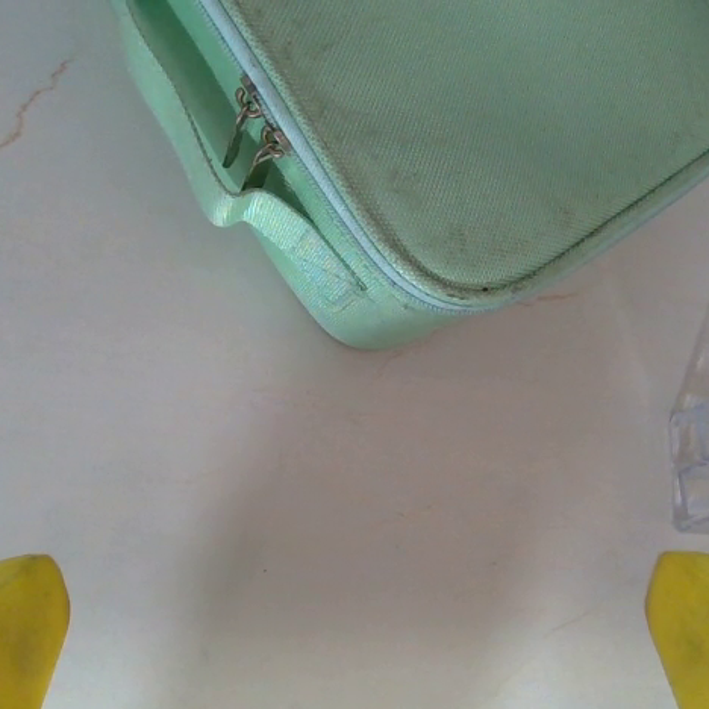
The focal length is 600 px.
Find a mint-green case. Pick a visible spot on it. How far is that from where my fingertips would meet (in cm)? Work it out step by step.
Where the fingertips would meet: pixel (356, 584), depth ≈ 9.4 cm
Mint-green case: pixel (434, 155), depth ≈ 19.9 cm
Forward = object depth - fingertip depth = 19.9 - 9.4 = 10.5 cm
Right of the fingertips ≈ 2.8 cm
Down from the fingertips ≈ -10.4 cm
Straight-line distance = √(forward² + right² + down²) = √(10.5² + 2.8² + (-10.4)²) = 15.0 cm
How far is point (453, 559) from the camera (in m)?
0.272
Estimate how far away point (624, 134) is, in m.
0.230
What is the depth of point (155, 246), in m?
0.250
